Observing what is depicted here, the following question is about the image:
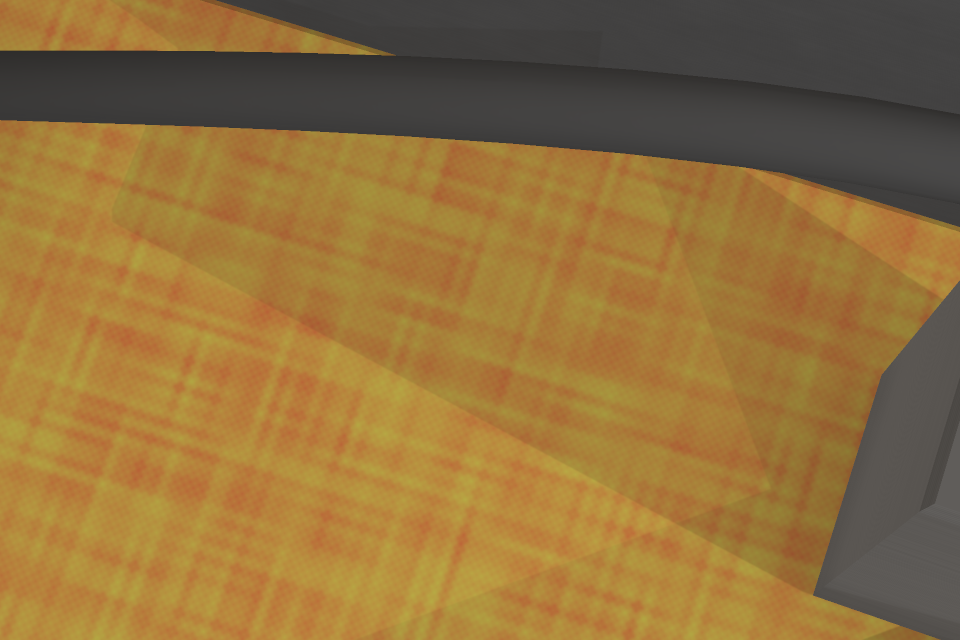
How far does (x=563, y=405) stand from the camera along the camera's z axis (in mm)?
519

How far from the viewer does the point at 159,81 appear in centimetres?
37.7

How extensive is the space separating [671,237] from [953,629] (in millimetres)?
121

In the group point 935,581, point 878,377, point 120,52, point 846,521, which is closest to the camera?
point 120,52

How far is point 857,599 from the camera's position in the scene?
489 millimetres

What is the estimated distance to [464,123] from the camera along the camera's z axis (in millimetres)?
347

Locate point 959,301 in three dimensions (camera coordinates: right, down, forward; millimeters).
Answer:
(98, -4, 422)

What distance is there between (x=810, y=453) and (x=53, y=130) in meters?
0.211

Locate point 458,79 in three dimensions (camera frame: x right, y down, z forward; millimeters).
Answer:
(-4, -40, 346)

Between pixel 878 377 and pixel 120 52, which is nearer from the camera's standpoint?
pixel 120 52

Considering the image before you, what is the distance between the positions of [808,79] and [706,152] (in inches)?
21.84

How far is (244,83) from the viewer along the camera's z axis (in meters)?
0.367

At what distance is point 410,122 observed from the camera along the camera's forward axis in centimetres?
35.2

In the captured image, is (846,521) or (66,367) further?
(66,367)

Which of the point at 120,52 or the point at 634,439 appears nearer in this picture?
the point at 120,52

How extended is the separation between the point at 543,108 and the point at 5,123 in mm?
240

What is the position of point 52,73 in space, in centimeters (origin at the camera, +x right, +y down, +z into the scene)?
(-8.1, -4.7, 39.3)

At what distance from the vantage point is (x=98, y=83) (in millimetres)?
385

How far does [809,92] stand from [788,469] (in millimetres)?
202

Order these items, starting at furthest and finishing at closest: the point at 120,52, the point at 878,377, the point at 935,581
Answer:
the point at 878,377
the point at 935,581
the point at 120,52

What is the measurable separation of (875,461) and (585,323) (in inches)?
3.48

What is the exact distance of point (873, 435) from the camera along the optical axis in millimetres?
492

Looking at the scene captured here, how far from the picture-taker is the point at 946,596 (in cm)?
44.8
